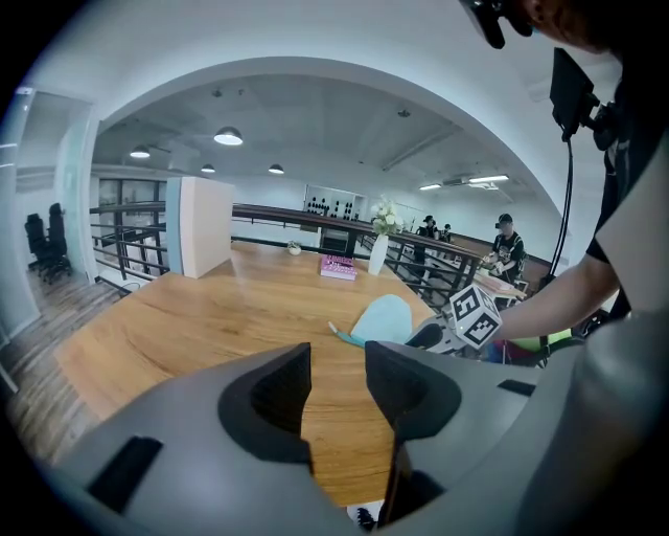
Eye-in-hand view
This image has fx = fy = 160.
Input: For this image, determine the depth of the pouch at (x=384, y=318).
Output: 0.393 m.
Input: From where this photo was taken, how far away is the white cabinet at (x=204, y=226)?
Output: 0.430 m.
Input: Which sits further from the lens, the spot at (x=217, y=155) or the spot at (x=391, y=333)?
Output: The spot at (x=217, y=155).
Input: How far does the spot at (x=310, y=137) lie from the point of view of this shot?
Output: 3.922 m.
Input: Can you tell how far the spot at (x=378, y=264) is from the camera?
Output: 0.786 m.
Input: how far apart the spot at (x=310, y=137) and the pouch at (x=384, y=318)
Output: 5.384 m.
